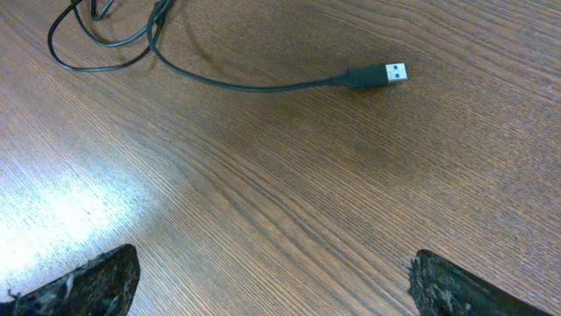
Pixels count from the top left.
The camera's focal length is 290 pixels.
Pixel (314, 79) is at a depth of 210 mm.
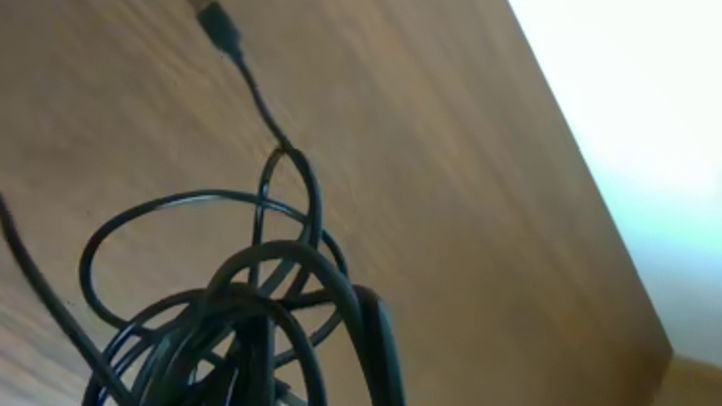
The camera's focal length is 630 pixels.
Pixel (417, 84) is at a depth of 461 mm.
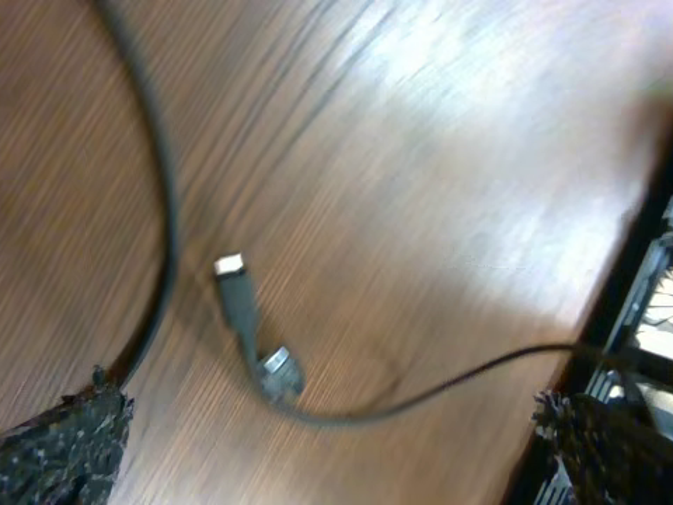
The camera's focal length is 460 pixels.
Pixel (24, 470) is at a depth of 66 mm.
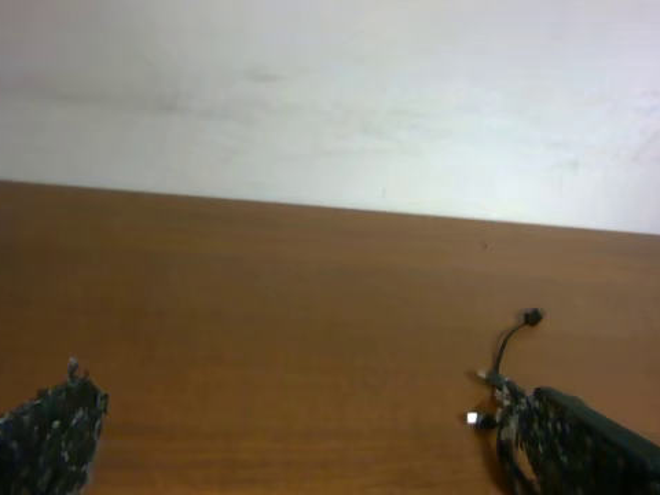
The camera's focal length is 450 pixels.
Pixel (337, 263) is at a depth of 521 mm.
